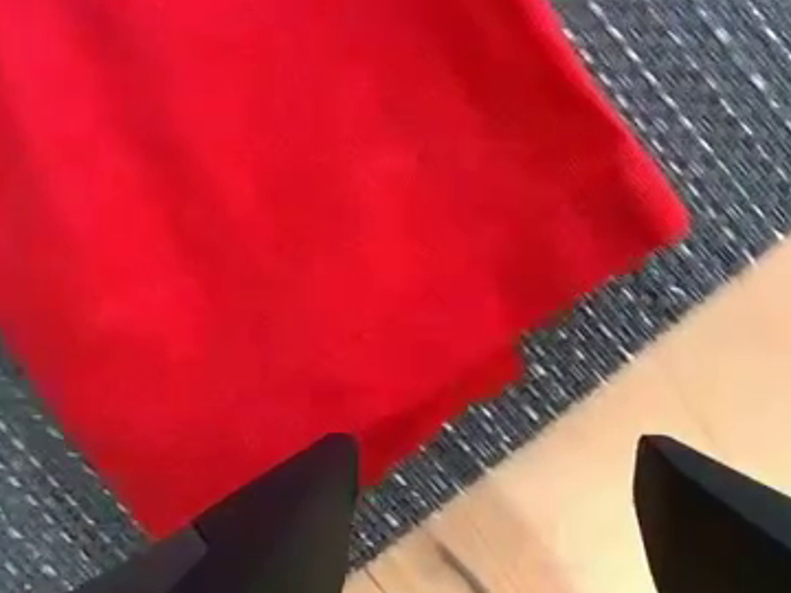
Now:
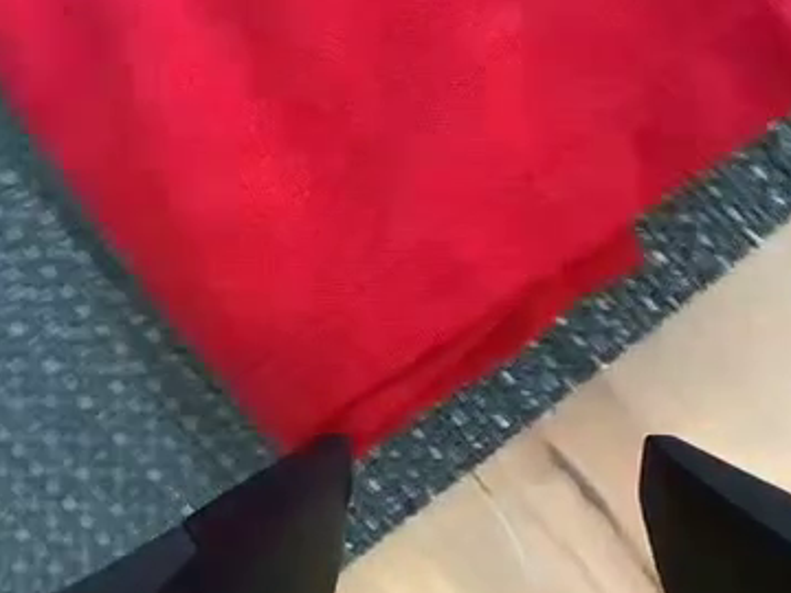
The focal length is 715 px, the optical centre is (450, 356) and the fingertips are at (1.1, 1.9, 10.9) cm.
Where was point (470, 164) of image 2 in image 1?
[360, 284]
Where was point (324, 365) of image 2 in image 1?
[226, 464]
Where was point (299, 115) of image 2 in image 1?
[194, 243]
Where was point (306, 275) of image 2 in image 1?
[206, 385]
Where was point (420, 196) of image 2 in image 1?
[313, 313]
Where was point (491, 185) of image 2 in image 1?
[378, 305]
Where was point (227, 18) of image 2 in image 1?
[134, 143]
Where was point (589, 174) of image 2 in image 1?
[470, 298]
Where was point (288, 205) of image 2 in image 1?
[186, 320]
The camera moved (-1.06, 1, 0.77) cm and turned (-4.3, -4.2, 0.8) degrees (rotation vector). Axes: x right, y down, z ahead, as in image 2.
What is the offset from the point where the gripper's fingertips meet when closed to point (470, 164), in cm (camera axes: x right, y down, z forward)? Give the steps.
Match in image 1: (360, 284)
Lens distortion: small
With the camera's turn undone = (360, 284) rotated by (4.3, 4.2, -0.8) degrees = (411, 231)
Parallax in y = 231 - 164 = 67 px
Pixels from centre = 231 - 356 = -125 px
Depth = (focal length · move down - pixels from centre · move ahead) / parallax = (715 · 1 - (-125) · 0.77) / 67 = (715 - (-96.25)) / 67 = 811.25 / 67 = 12.1 cm
Right of the camera = (x - centre x) · depth / focal length = (470 - 450) · 12.1 / 715 = 0.3 cm
Down from the camera = (y - centre y) · depth / focal length = (164 - 356) · 12.1 / 715 = -3.2 cm
Offset = (right, down, depth) - fingertips = (0.3, -3.2, 12.1) - (1.1, 1.9, 10.9) = (-0.8, -5.1, 1.2) cm
Is that point where the fingertips would close? no
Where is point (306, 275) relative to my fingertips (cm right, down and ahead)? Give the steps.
Match in image 1: (206, 385)
Lens distortion: small
With the camera's turn undone = (206, 385) rotated by (4.3, 4.2, -0.8) degrees = (263, 334)
Parallax in y = 334 - 275 = 59 px
Pixels from centre = 334 - 356 = -22 px
Depth = (focal length · move down - pixels from centre · move ahead) / parallax = (715 · 1 - (-22) · 0.77) / 59 = (715 - (-16.94)) / 59 = 731.94 / 59 = 12.4 cm
Right of the camera = (x - centre x) · depth / focal length = (306 - 450) · 12.4 / 715 = -2.5 cm
Down from the camera = (y - centre y) · depth / focal length = (275 - 356) · 12.4 / 715 = -1.4 cm
Offset = (right, down, depth) - fingertips = (-2.5, -1.4, 12.4) - (1.1, 1.9, 10.9) = (-3.6, -3.3, 1.5) cm
Is that point where the fingertips would close? no
